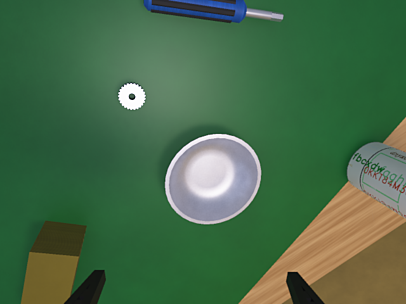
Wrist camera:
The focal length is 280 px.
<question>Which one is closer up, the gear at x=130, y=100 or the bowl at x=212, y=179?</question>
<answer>The gear is closer to the camera.</answer>
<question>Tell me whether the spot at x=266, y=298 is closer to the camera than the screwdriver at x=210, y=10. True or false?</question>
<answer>false</answer>
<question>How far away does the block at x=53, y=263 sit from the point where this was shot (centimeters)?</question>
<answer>Its depth is about 21.2 centimeters.</answer>
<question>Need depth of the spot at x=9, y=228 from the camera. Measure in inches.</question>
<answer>That's 9.3 inches.</answer>
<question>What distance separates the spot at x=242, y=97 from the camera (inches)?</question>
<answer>I'd say 9.6 inches.</answer>
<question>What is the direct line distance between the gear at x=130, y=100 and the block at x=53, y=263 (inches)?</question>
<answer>It's about 5.4 inches.</answer>
